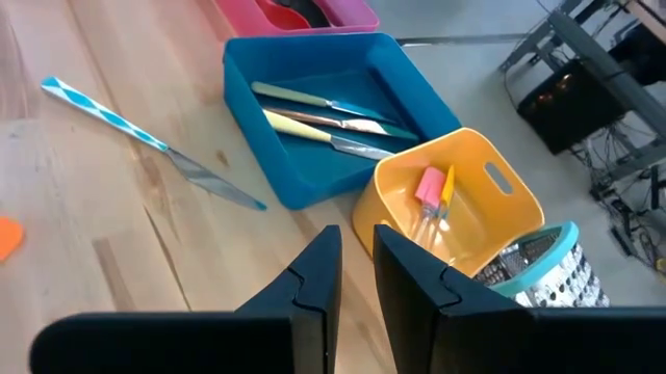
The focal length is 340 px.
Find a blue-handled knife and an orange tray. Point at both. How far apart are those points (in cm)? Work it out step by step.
Blue-handled knife: pixel (198, 175), depth ~ 32.7 cm
Orange tray: pixel (495, 213), depth ~ 42.5 cm
Difference in the image plane ~ 33.8 cm
Depth difference = 42.5 - 32.7 = 9.8 cm
Distance = sqrt(difference in the image plane**2 + depth difference**2) = sqrt(33.8**2 + 9.8**2) = 35.2 cm
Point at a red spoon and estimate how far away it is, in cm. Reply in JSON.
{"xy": [283, 17], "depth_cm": 46.7}
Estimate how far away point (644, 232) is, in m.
2.325
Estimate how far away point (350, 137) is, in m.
0.432
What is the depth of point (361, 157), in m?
0.425
